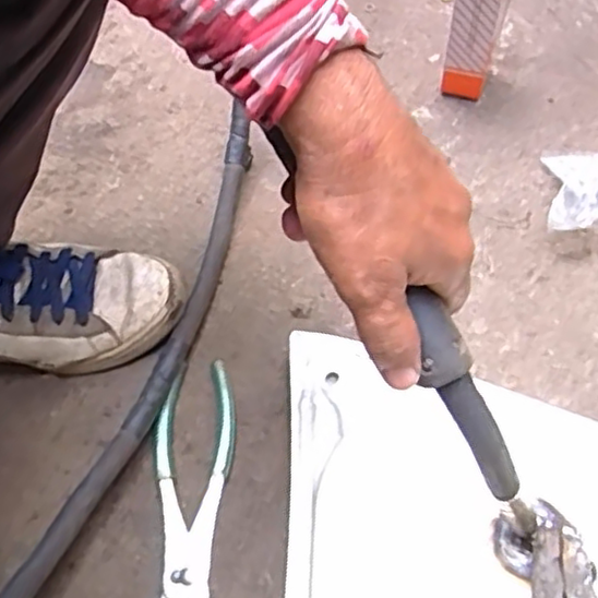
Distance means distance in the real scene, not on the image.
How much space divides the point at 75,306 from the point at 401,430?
252 mm

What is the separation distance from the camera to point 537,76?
69.0 cm

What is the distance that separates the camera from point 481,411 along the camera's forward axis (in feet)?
1.11

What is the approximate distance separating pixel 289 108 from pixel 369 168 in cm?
3.8

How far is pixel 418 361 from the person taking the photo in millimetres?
325

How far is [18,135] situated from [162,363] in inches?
7.57

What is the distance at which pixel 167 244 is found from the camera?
2.037 ft

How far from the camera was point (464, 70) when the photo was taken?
0.66 m

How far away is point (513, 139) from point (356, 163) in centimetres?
43.2

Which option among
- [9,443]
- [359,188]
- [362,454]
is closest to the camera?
[359,188]

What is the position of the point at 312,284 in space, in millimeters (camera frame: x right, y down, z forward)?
(11, -13, 594)

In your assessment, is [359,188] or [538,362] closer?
[359,188]

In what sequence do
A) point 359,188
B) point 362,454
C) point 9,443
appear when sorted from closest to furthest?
point 359,188 < point 362,454 < point 9,443

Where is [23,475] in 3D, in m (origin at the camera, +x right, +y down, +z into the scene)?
(-0.197, 0.125, 0.522)

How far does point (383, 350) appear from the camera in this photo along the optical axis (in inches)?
12.30

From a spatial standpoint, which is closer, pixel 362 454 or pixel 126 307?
pixel 362 454

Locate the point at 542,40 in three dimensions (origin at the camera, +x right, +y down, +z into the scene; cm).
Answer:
(24.9, -26.4, 71.7)

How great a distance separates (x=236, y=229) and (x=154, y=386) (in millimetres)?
175

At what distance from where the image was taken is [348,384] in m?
0.51

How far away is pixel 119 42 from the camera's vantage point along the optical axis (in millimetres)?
759

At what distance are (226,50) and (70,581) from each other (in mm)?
381

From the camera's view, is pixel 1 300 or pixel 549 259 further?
pixel 549 259

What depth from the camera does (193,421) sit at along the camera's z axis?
0.54 m
